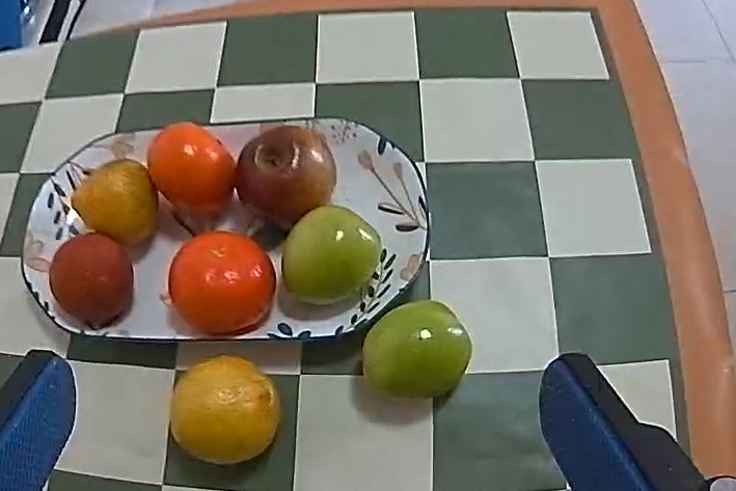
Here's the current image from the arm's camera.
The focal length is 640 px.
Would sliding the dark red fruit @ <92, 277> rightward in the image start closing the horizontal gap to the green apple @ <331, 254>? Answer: yes
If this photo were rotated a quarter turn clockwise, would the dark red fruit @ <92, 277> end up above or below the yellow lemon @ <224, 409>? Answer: above
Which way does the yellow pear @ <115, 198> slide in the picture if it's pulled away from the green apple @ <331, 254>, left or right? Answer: left
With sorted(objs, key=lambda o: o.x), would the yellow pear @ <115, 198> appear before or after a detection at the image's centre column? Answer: before
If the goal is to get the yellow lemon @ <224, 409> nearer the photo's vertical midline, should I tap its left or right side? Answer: left
